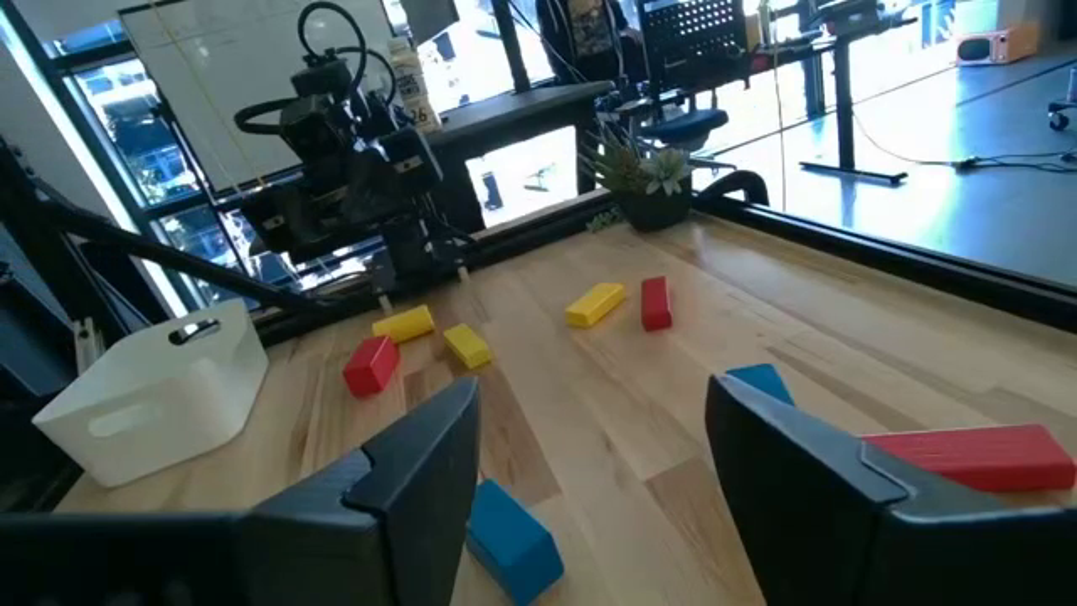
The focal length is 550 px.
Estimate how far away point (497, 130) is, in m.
1.07
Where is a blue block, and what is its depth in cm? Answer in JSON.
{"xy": [510, 541], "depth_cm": 26.8}
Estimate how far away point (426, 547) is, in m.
0.07
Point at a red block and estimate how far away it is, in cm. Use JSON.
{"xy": [376, 359], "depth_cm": 50.9}
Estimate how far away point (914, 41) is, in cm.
380.1
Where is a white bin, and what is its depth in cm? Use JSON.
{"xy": [155, 406], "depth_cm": 45.6}
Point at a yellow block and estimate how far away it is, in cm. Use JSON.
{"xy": [584, 312], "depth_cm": 51.1}
